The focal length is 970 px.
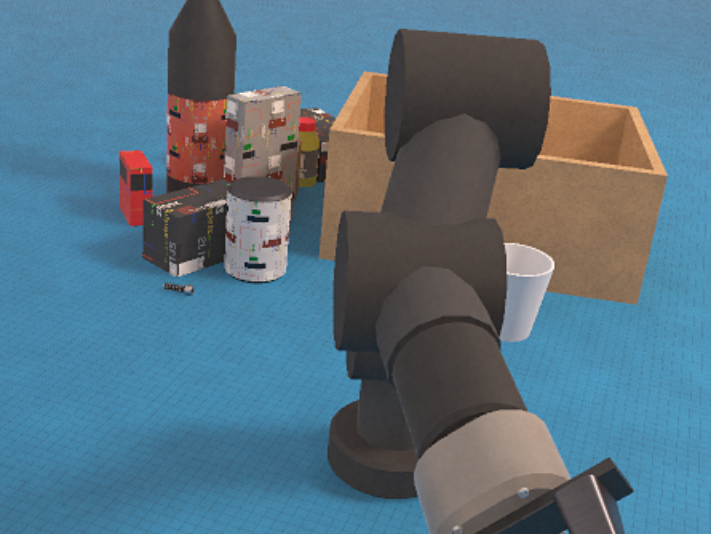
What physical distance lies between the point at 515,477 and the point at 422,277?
14.6cm

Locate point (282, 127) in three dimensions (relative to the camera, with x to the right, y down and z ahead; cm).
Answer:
(-9.4, -18.0, 124.9)

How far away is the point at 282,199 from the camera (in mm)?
1115

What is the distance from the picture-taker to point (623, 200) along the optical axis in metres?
1.141

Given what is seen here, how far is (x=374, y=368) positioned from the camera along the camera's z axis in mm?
775

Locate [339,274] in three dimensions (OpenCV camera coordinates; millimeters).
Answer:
(-10, 4, 585)

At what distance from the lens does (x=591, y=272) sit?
118.5cm

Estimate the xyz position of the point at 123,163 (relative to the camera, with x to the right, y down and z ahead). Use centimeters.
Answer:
(-29.9, -13.3, 126.3)

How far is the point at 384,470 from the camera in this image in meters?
0.802

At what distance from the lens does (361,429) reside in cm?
83.2

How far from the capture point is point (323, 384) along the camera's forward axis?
3.176ft

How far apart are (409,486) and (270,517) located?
0.117 metres

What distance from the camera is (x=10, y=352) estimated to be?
3.183 feet

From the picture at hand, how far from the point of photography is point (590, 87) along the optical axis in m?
2.181

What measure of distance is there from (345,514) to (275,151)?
1.923 ft
